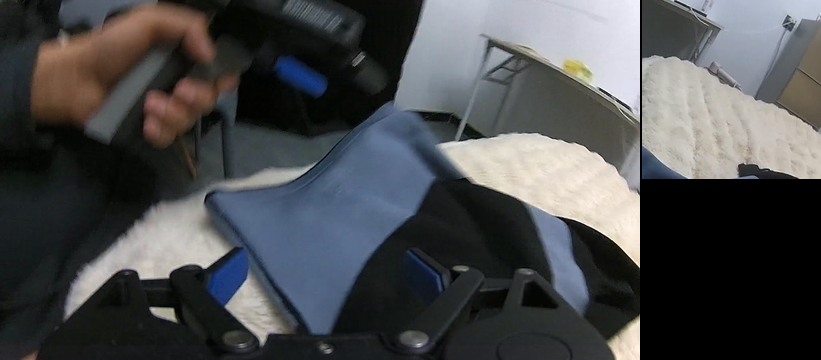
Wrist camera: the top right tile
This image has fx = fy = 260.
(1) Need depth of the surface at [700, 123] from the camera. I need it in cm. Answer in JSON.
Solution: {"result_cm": 54.0}
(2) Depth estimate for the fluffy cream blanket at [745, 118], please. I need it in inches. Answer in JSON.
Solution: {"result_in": 29.8}
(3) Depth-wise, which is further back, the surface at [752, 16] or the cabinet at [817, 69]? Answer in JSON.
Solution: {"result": "surface at [752, 16]"}
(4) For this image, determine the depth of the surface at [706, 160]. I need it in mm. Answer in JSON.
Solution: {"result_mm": 423}
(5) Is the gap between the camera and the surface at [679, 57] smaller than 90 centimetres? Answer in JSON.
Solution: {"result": false}
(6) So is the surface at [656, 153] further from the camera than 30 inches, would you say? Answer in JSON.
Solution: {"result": false}
